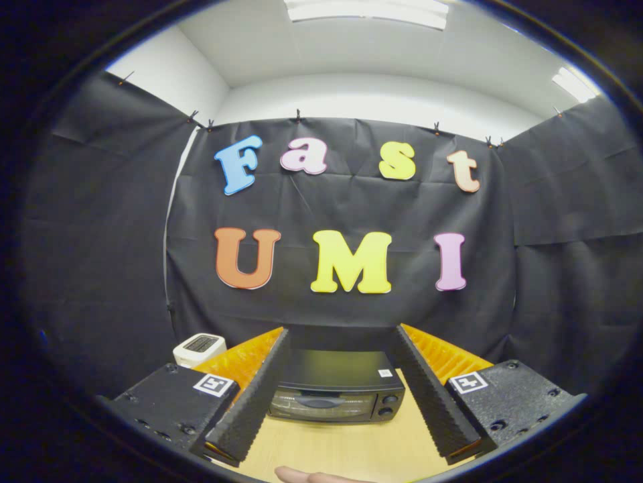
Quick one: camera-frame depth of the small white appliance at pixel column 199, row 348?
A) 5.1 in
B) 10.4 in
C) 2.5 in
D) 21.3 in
D
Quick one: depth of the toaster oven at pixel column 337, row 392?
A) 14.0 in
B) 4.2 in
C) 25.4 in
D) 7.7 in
A
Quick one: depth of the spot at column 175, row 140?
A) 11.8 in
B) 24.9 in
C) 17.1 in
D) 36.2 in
D
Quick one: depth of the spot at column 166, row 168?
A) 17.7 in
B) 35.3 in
B
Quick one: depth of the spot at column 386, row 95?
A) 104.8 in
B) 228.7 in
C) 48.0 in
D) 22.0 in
C
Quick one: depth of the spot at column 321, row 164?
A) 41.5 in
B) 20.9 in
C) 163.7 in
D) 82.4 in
A
